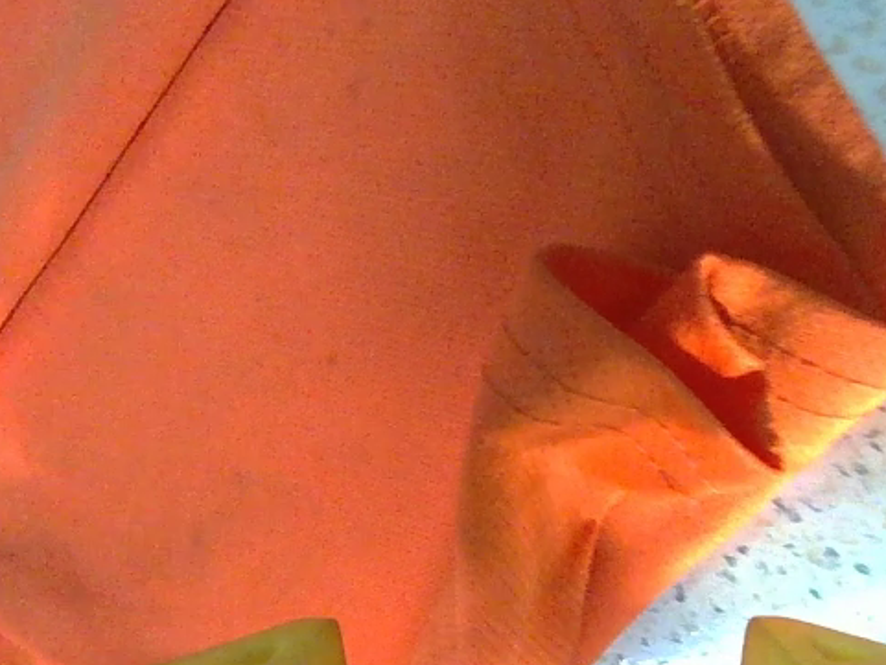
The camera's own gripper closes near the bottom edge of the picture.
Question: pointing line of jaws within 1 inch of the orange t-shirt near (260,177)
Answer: No

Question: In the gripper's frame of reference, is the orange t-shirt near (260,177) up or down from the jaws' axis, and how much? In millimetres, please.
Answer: Up by 44 millimetres

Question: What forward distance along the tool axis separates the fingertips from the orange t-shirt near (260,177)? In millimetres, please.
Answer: Approximately 93 millimetres

